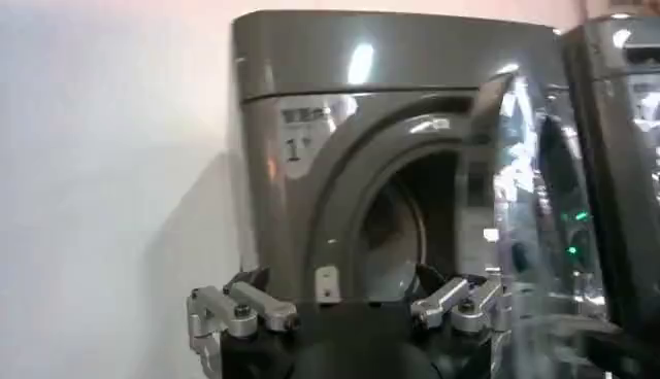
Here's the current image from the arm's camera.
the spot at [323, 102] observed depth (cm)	52.0
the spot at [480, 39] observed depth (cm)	61.3
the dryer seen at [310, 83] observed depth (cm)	51.9
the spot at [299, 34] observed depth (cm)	52.3
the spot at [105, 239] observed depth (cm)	113.7
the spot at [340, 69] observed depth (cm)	53.3
